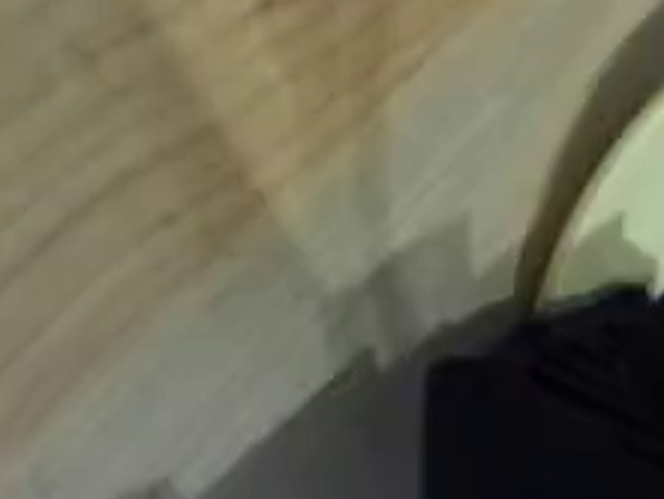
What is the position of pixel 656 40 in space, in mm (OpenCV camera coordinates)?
(60, -38, 197)

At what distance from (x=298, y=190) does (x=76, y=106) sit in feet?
0.117

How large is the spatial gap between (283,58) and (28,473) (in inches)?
2.10

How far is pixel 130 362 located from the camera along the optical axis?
0.403 ft

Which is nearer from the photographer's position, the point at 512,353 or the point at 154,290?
the point at 154,290

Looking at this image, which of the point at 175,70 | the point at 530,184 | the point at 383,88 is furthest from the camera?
the point at 530,184

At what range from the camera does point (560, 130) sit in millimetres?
177

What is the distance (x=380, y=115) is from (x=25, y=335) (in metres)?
0.056

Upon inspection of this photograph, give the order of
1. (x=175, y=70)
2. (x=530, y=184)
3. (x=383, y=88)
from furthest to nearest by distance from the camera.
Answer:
(x=530, y=184), (x=383, y=88), (x=175, y=70)

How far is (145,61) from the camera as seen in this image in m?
0.112

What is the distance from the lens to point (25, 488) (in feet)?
0.382

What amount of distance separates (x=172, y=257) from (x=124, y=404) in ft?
0.057

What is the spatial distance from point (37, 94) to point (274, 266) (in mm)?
42

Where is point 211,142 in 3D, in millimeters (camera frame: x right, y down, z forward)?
(-13, -12, 122)

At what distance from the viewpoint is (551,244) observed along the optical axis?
18.4 cm

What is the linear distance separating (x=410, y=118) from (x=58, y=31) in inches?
2.29

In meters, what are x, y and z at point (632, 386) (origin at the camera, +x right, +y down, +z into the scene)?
(0.045, 0.020, 0.160)

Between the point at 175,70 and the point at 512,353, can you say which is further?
the point at 512,353

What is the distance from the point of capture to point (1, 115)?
101 millimetres

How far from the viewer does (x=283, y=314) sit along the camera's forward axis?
0.462 feet

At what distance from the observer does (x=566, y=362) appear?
16.3 centimetres

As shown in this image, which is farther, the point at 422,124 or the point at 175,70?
the point at 422,124

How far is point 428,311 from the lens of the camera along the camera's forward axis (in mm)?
168
